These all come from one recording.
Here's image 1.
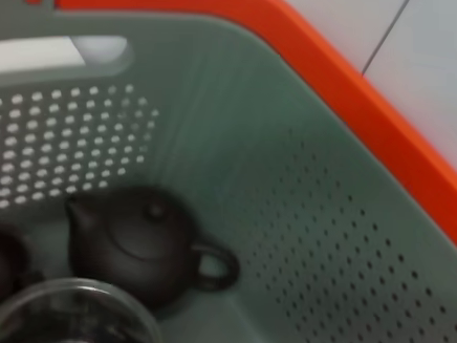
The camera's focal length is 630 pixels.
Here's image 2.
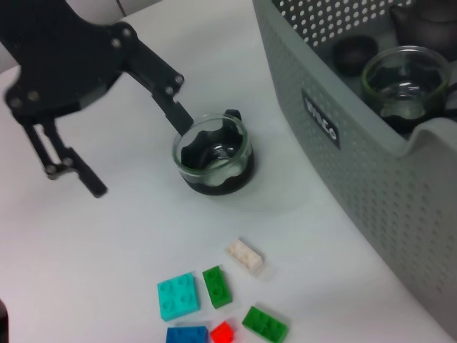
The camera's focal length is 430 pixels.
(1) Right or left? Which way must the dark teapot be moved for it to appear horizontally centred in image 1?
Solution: right
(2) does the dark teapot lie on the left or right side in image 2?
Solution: right
